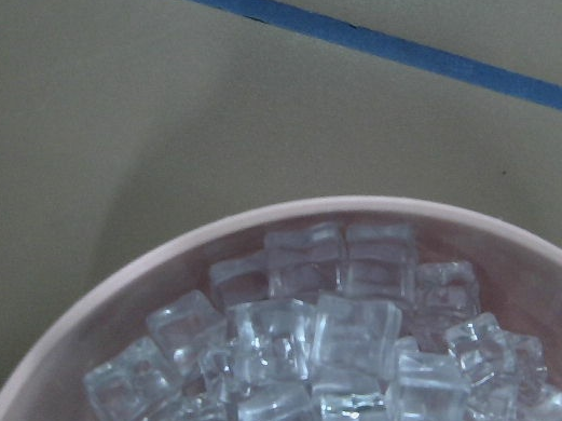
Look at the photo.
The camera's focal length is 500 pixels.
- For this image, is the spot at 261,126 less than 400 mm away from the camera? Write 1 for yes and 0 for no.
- 1
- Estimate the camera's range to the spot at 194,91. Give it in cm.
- Maybe 21.2 cm.
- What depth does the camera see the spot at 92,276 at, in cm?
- 22.0 cm, roughly.
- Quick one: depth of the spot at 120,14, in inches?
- Looks like 8.2 in.
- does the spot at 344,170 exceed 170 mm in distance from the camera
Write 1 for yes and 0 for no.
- 1
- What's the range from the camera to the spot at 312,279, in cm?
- Roughly 16.0 cm from the viewpoint.
